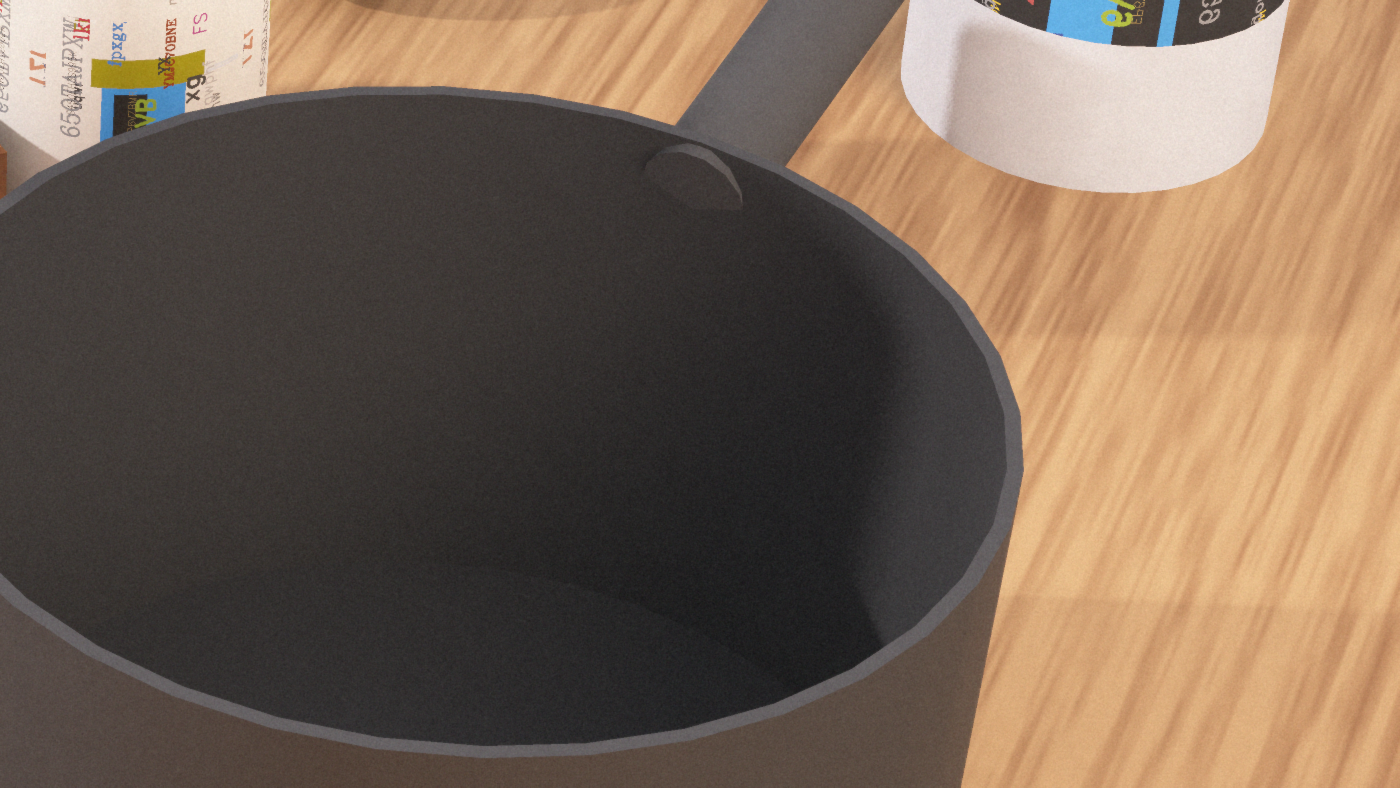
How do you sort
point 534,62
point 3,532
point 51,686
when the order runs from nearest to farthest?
point 51,686
point 3,532
point 534,62

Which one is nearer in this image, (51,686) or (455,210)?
(51,686)

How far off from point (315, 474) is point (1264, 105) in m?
0.288

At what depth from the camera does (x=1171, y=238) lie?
46.73 inches

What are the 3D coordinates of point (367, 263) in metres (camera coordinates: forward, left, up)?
(1.013, 0.065, 0.025)

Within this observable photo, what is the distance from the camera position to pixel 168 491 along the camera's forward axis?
1.024 m

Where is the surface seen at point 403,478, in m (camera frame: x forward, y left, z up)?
(1.044, 0.060, -0.017)

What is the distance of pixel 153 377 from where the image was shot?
3.299 ft

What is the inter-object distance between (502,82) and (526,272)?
0.204 metres

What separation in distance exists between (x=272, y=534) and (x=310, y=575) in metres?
0.012

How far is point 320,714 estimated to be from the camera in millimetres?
1014

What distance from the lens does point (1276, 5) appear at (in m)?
1.195

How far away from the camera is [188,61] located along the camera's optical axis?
1085 mm

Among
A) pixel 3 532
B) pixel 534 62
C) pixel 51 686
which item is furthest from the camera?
pixel 534 62

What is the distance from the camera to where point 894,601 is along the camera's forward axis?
0.993 m

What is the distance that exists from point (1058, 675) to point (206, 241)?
0.646 ft

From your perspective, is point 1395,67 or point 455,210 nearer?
point 455,210

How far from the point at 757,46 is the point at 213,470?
13.7cm

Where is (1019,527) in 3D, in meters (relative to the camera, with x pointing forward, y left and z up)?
(1.092, -0.067, -0.028)

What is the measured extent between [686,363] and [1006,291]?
0.165 m

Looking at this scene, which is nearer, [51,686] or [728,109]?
[51,686]

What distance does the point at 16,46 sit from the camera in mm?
1084

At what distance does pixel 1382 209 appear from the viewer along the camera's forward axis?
3.955 ft
